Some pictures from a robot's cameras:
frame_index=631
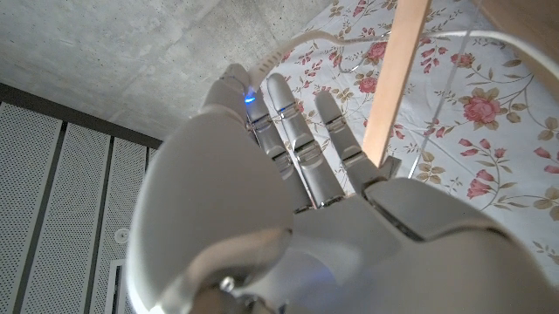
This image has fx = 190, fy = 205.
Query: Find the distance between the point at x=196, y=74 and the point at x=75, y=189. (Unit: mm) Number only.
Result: 758
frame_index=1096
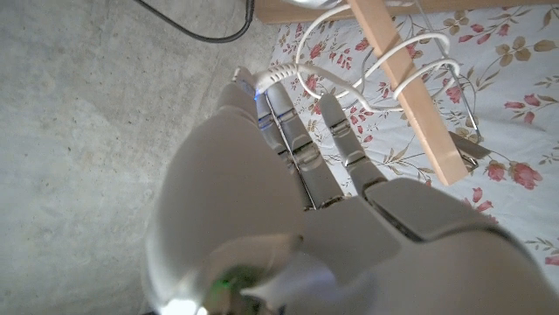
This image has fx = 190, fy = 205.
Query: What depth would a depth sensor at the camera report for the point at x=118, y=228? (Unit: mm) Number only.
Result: 849
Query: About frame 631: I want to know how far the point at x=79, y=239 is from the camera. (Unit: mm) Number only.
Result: 870
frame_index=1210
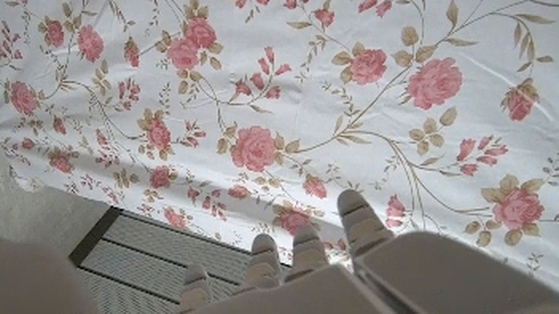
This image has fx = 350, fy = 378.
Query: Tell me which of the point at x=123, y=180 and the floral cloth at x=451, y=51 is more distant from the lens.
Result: point at x=123, y=180
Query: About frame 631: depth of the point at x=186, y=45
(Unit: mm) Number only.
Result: 849
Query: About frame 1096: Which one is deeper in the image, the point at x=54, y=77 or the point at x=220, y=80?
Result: point at x=220, y=80
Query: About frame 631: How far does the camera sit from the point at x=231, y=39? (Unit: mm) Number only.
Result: 866
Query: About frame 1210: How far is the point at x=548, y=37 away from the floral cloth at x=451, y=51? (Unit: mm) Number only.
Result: 94
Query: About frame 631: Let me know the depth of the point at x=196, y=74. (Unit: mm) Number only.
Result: 983
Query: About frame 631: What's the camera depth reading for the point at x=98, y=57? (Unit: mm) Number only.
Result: 824
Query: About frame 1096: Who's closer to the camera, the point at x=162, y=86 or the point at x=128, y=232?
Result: point at x=162, y=86
